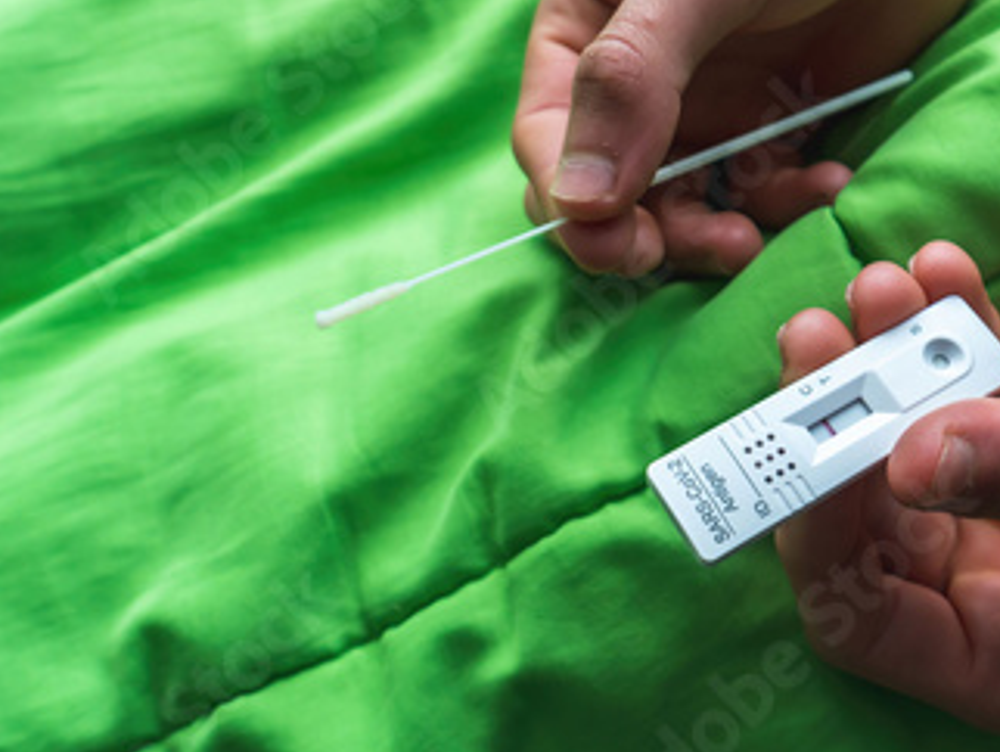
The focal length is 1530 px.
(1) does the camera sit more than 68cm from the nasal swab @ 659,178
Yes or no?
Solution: no
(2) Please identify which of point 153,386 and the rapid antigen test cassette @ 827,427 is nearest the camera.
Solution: rapid antigen test cassette @ 827,427
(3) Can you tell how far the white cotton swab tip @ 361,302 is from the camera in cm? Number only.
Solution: 30.4
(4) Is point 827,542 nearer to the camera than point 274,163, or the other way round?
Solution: point 827,542
